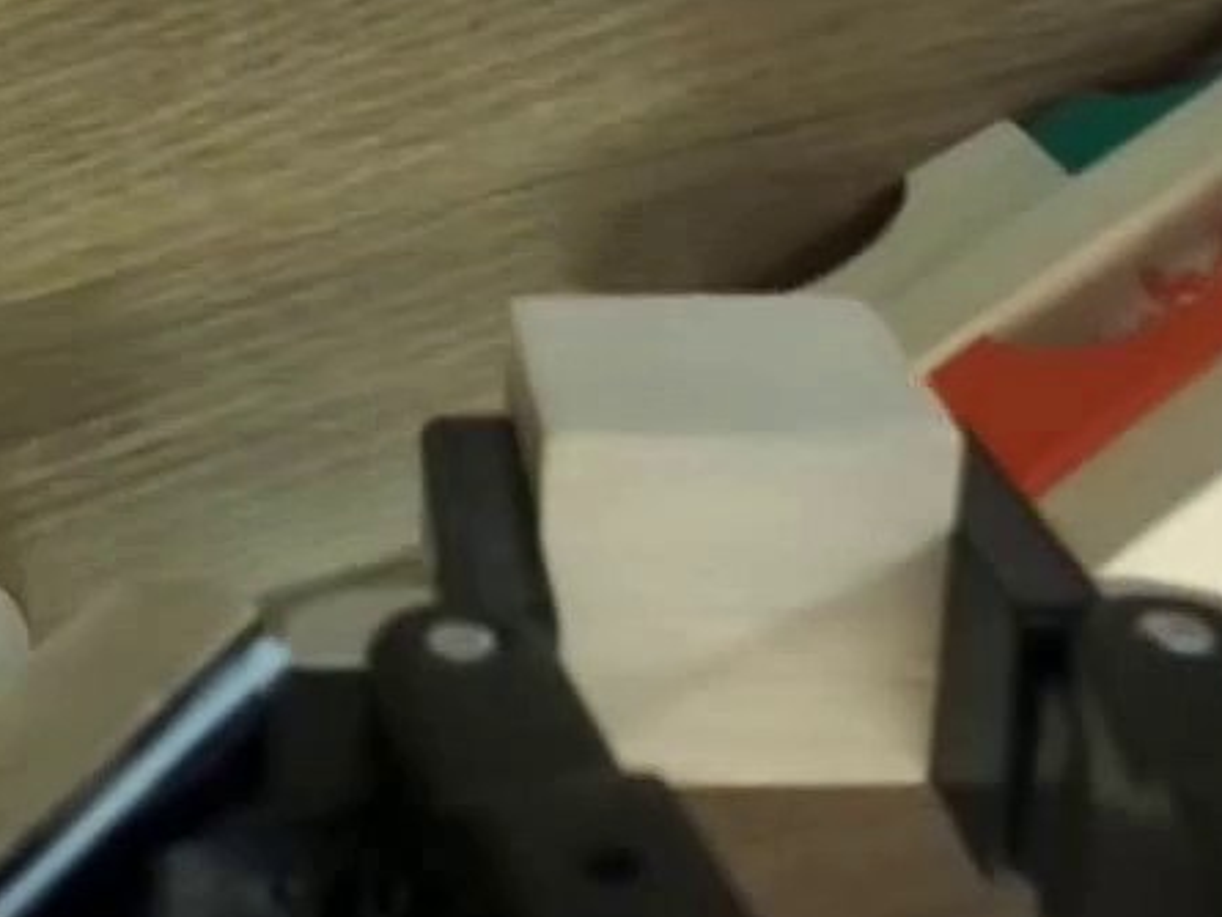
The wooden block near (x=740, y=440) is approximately 2.9 cm in width.
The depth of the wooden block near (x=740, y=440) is 14.4 cm.
